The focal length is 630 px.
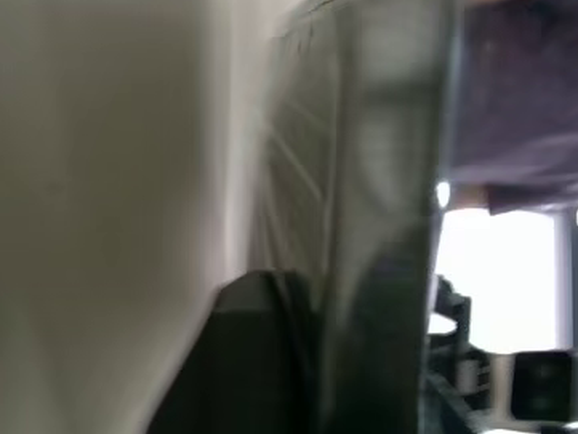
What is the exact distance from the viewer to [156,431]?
64 millimetres

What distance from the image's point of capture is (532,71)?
3.346 feet

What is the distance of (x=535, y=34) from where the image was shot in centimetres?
100.0

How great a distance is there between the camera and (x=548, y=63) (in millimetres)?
1014

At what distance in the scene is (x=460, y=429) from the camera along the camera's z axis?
0.229 ft

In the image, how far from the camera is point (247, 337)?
0.226ft

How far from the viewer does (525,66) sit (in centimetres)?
101.8

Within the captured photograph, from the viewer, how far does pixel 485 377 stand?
0.383 m

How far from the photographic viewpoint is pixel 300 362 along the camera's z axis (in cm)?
7.0
